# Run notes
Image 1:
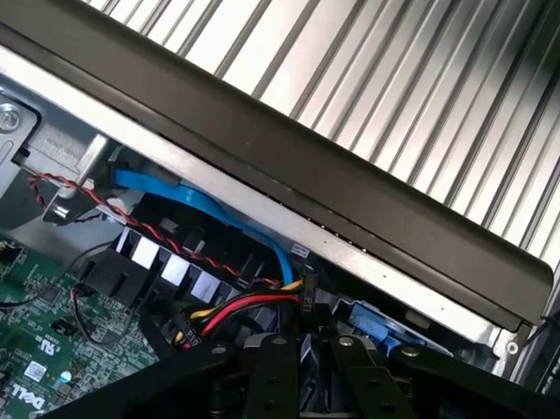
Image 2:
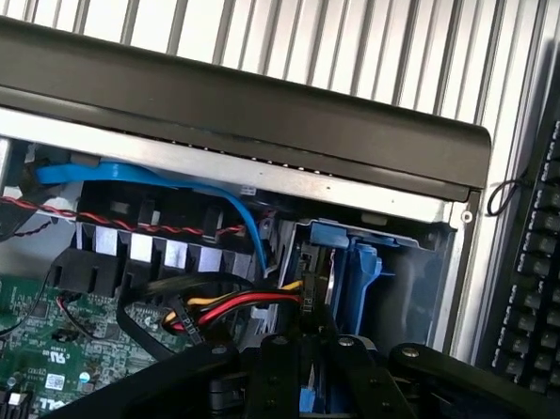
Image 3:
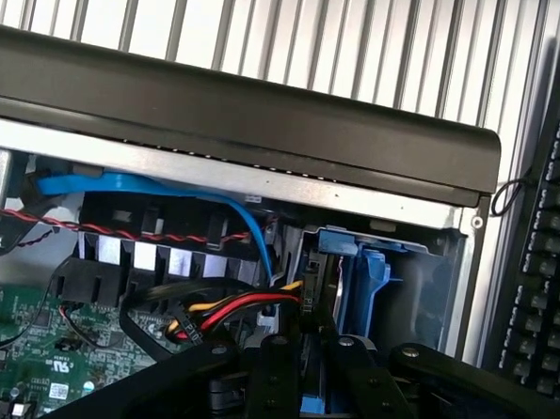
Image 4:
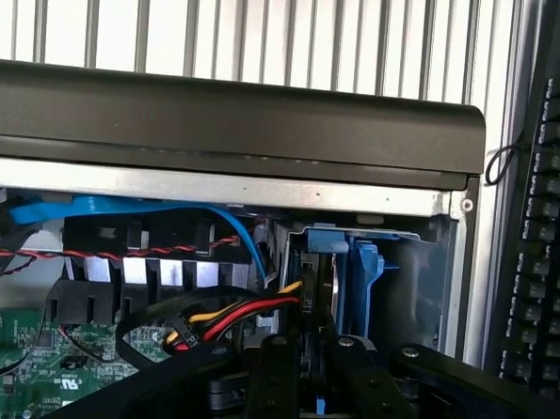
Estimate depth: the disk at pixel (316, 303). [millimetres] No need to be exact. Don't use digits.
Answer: one hundred sixty-five millimetres
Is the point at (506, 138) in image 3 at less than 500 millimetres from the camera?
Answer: yes
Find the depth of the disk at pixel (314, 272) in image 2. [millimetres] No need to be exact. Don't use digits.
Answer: one hundred seventy-five millimetres
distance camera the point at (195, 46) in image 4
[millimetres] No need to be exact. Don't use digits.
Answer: three hundred fourteen millimetres
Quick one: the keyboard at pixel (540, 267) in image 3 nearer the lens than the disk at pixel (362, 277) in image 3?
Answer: no
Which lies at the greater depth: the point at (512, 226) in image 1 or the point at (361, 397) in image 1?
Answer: the point at (512, 226) in image 1
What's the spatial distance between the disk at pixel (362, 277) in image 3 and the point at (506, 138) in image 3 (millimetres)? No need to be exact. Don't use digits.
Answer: two hundred forty-five millimetres
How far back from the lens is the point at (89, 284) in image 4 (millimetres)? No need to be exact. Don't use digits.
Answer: two hundred eleven millimetres
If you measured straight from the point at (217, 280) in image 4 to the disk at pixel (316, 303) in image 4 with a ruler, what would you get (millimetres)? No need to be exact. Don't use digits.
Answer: seventy-four millimetres
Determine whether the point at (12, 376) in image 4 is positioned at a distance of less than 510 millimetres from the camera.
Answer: yes
